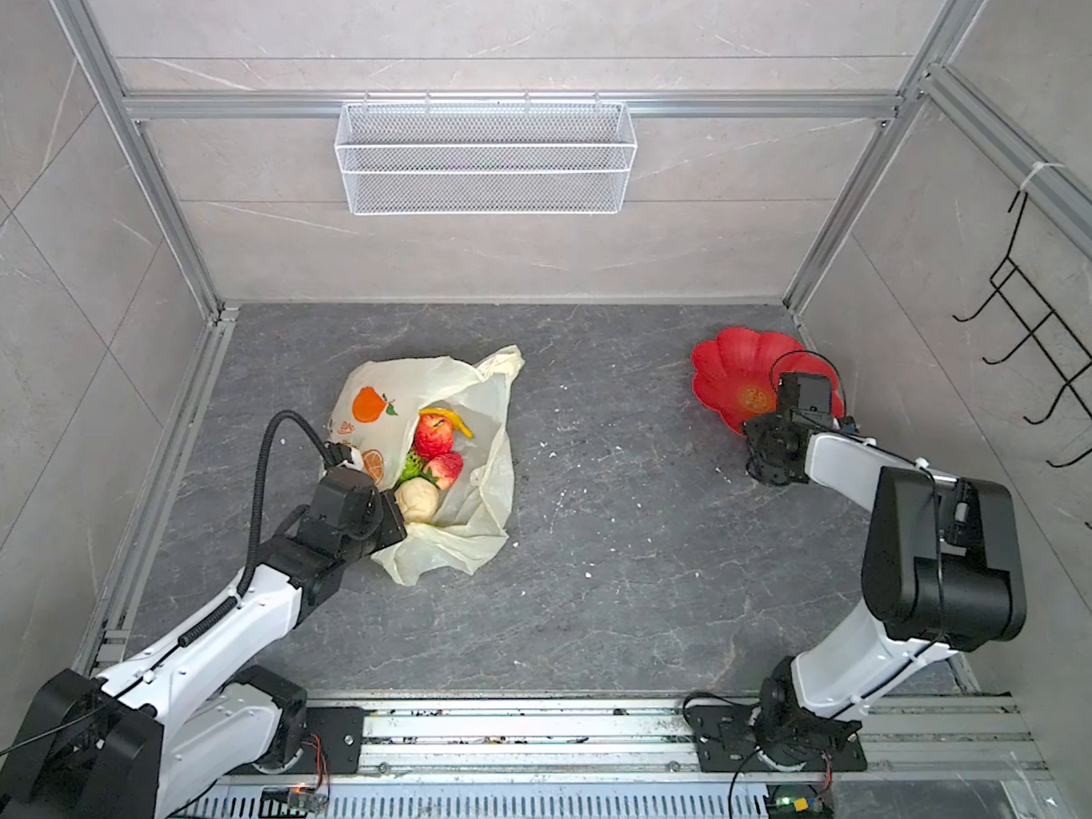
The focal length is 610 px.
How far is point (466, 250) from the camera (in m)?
1.165
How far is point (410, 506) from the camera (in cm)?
89.1
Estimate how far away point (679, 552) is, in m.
0.909
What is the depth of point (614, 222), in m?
1.122
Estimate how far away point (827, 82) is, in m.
0.923
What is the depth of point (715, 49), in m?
0.884
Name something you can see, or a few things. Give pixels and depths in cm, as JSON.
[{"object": "white wire mesh basket", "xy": [394, 163], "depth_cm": 90.0}]
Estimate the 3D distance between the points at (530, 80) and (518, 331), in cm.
45.6
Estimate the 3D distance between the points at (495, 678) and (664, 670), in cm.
22.3
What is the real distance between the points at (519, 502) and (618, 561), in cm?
16.8
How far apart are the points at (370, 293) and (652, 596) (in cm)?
76.9
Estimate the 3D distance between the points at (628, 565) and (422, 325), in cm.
57.5
